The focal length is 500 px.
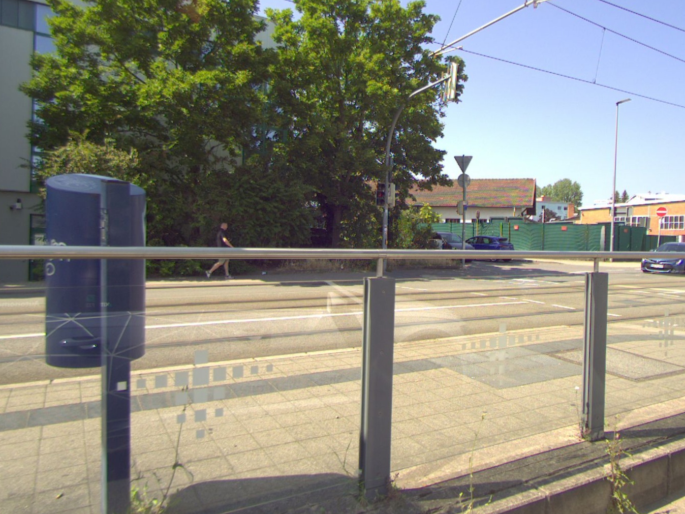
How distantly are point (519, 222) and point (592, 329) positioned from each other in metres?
27.1

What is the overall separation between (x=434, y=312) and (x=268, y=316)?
2592 millimetres

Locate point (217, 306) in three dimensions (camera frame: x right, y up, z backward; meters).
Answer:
(-1.95, -0.75, -7.92)

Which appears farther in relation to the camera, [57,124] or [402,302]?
[57,124]

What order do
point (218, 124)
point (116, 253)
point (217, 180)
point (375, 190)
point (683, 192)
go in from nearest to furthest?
point (116, 253)
point (218, 124)
point (217, 180)
point (375, 190)
point (683, 192)

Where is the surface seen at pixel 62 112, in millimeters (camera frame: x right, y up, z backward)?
(-8344, 4153, -15023)

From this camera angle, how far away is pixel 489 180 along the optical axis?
52598 millimetres

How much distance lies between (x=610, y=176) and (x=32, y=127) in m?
29.1

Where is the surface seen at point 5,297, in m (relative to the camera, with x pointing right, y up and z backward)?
(-6.44, -0.73, -9.78)

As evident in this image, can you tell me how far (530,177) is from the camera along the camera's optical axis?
2035 inches

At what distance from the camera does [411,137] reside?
21.3 m

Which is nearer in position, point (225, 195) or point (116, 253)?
point (116, 253)

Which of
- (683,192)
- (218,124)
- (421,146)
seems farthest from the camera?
(683,192)

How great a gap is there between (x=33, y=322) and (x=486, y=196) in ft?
152

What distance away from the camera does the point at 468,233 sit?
3533 cm

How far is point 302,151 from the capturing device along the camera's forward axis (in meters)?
16.9

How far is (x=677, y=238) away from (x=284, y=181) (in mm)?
44185

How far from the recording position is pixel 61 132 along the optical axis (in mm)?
15571

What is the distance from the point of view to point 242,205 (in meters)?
16.5

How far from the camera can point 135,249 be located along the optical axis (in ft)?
5.35

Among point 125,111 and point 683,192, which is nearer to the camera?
point 125,111

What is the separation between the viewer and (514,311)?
817 centimetres

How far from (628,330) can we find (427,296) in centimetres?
425
